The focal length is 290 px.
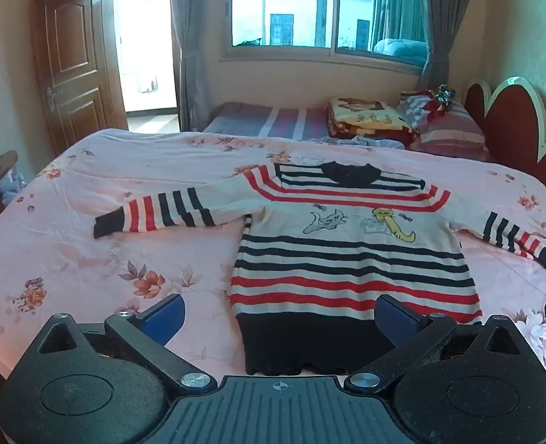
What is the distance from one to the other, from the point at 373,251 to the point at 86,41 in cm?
271.9

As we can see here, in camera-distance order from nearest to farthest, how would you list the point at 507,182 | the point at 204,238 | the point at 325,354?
the point at 325,354
the point at 204,238
the point at 507,182

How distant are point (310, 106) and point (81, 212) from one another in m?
1.93

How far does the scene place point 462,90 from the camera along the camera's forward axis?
1.82 meters

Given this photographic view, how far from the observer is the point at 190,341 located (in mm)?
376

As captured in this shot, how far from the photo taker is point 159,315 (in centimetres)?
11.3

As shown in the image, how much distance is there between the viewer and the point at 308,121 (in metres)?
1.90

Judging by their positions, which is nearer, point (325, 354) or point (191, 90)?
point (325, 354)

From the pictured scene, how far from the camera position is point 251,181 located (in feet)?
2.27

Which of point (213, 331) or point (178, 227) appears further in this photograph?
point (178, 227)

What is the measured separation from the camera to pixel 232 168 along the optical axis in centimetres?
76.9

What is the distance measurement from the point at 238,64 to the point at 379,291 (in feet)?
6.98

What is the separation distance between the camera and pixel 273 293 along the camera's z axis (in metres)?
0.44

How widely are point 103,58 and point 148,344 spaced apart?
114.23 inches

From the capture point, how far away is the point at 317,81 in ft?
6.66

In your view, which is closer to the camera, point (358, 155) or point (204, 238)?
point (204, 238)

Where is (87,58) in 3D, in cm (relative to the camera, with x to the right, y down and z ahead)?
(-161.8, -141.8, 182.5)

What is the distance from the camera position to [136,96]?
3.46m

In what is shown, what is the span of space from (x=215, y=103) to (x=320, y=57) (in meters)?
0.93

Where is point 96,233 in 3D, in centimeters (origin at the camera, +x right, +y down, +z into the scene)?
(-38.3, 2.2, 54.5)

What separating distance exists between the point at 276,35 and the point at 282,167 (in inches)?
75.38

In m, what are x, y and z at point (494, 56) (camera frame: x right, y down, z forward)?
(1.662, -1.278, 1.429)

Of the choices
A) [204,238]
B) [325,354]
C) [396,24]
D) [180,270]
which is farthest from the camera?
[396,24]
